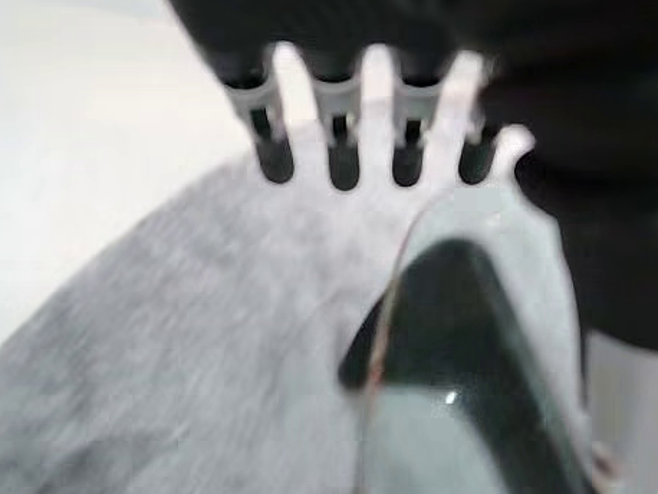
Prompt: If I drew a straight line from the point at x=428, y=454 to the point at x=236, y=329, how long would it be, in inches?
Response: ~16 in

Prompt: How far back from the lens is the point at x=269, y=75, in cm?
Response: The camera is 10 cm from the point at x=269, y=75.

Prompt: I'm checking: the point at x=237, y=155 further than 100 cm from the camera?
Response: No

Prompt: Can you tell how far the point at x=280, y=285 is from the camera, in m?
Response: Maybe 0.74 m.

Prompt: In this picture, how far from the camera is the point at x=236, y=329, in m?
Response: The camera is 0.67 m from the point at x=236, y=329.

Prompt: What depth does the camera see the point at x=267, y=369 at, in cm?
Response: That's 65 cm.

